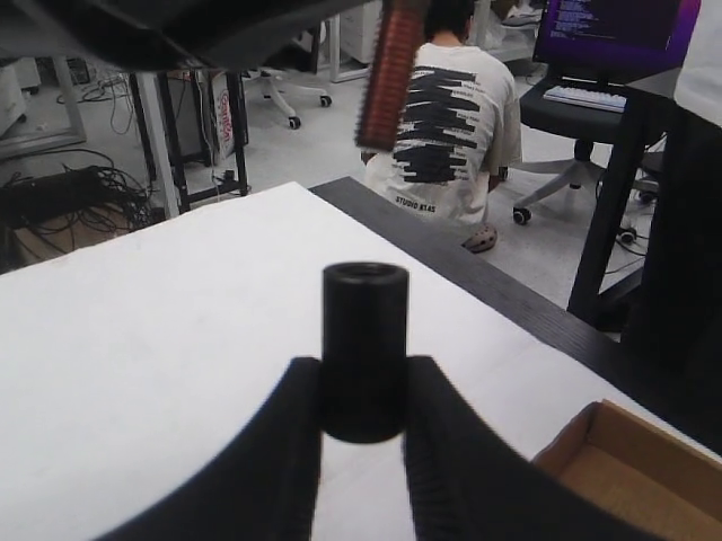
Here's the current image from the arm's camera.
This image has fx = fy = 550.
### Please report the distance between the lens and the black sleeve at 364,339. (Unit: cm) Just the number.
10.9

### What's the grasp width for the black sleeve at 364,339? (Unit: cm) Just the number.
1.7

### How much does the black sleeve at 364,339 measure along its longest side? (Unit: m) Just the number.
0.036

